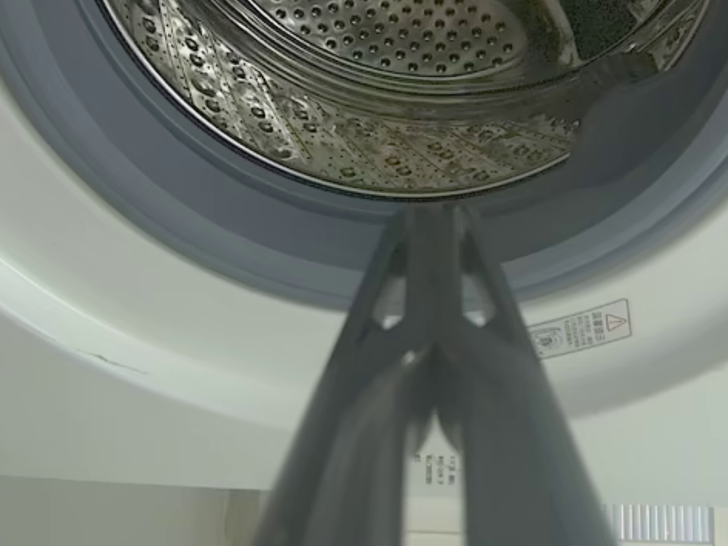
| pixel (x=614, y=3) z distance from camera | 0.648 m |
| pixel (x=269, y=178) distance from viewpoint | 0.421 m |
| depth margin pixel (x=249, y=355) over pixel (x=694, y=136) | 0.123 m |
